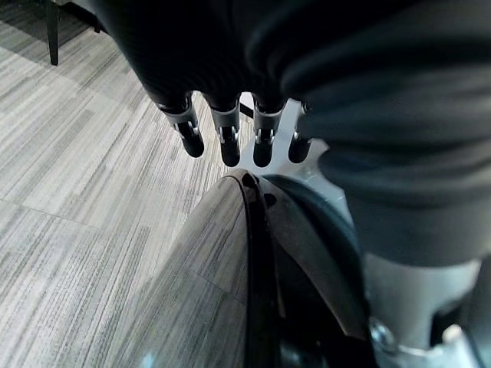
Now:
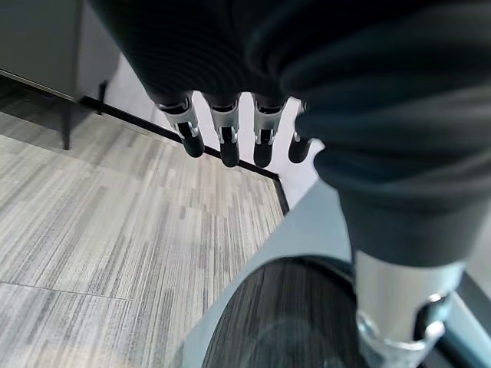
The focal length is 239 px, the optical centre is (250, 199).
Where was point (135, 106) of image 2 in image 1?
hidden
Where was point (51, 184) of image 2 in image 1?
[33, 99]
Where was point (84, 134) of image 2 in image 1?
[77, 51]
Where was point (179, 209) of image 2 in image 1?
[171, 149]
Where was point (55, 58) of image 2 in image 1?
out of view
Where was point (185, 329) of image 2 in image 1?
[156, 266]
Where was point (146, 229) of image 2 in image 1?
[130, 163]
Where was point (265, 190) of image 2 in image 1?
hidden
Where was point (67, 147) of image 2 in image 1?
[55, 62]
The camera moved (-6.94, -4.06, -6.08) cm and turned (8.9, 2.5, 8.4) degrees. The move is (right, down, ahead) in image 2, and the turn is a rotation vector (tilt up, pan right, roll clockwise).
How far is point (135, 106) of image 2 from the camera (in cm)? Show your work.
In image 1: hidden, so can't triangulate
Depth by eye ≈ 123.0 cm
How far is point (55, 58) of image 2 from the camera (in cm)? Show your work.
In image 1: out of view, so can't triangulate
Depth by eye ≈ 69.1 cm
